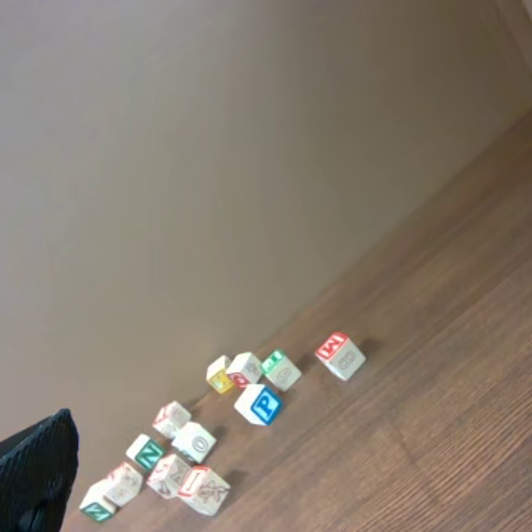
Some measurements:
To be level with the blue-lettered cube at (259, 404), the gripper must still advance 314 millimeters.
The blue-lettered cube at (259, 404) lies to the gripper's left.
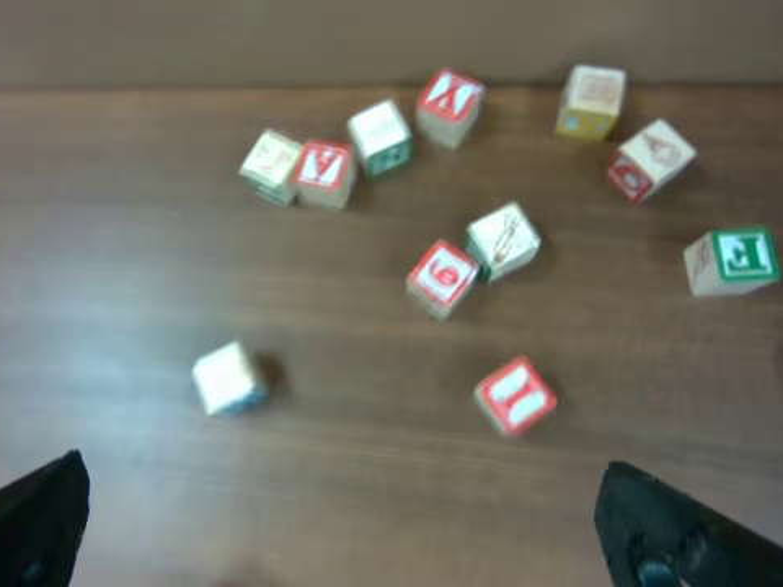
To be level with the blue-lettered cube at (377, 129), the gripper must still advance 267 millimeters.
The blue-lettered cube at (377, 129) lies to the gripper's right.
